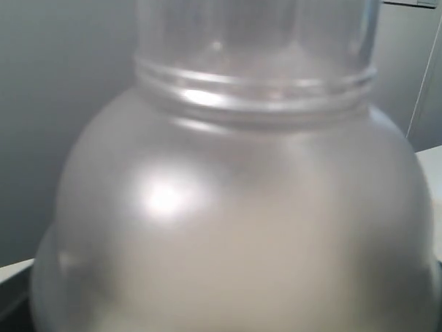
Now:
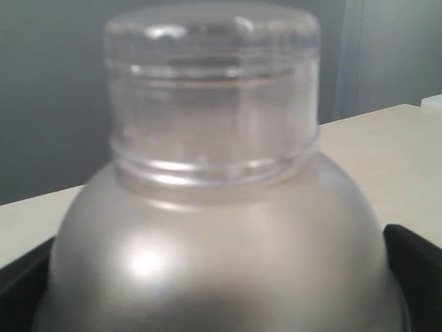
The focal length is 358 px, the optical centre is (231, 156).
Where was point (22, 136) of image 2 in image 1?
[8, 186]
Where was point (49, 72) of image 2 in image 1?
[39, 129]
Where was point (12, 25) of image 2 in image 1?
[9, 90]
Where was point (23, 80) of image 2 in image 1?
[14, 136]
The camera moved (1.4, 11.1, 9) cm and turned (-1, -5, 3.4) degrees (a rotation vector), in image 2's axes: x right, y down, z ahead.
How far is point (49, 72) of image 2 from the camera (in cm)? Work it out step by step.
Match in image 1: (39, 129)
Lens distortion: small
With the camera's turn undone = (39, 129) rotated by (1, 5, -3.4) degrees = (76, 134)
Parallax in y = 134 - 72 = 62 px
Pixels from centre = 134 - 156 = -22 px
Depth = (focal length · move down - pixels from centre · move ahead) / parallax = (358 · 11.1 - (-22) · 9) / 62 = (3973.8 - (-198)) / 62 = 4171.8 / 62 = 67.3 cm
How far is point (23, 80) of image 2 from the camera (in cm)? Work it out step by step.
Match in image 1: (14, 136)
Lens distortion: small
With the camera's turn undone = (14, 136) rotated by (1, 5, -3.4) degrees = (54, 142)
Parallax in y = 142 - 80 = 62 px
Pixels from centre = 142 - 156 = -14 px
Depth = (focal length · move down - pixels from centre · move ahead) / parallax = (358 · 11.1 - (-14) · 9) / 62 = (3973.8 - (-126)) / 62 = 4099.8 / 62 = 66.1 cm
